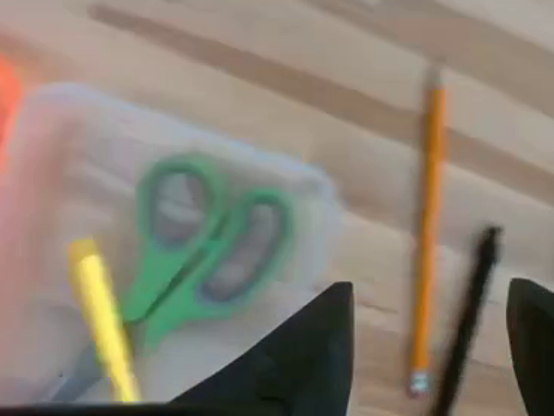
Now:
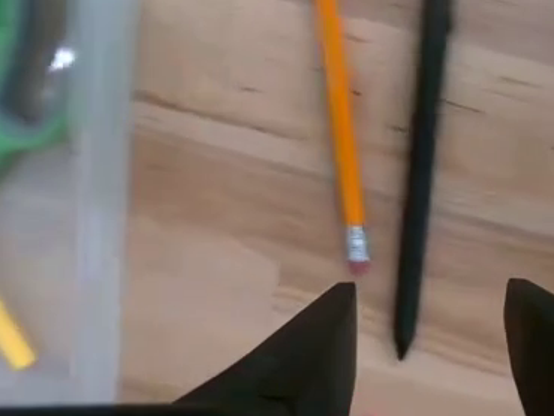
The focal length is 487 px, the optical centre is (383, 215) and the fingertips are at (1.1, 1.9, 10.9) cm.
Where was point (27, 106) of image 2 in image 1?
[225, 290]
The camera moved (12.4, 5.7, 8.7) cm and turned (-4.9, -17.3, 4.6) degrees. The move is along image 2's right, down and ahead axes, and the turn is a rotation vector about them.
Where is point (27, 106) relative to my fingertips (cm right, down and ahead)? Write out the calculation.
In image 1: (225, 290)
Lens distortion: small
Without the rotation = (225, 290) rotated by (4.9, 17.3, -4.6) degrees = (382, 251)
Parallax in x = 382 - 27 = 355 px
Pixels from centre = 382 - 383 = -1 px
Depth = (focal length * move right - pixels from centre * move ahead) / parallax = (487 * 12.4 - (-1) * 8.7) / 355 = (6038.8 - (-8.7)) / 355 = 6047.5 / 355 = 17.0 cm
Right of the camera ~ -12.6 cm
Down from the camera ~ -3.8 cm
From the fingertips = (right, down, depth) - fingertips = (-12.6, -3.8, 17.0) - (1.1, 1.9, 10.9) = (-13.7, -5.7, 6.1) cm
Between the fingers? no
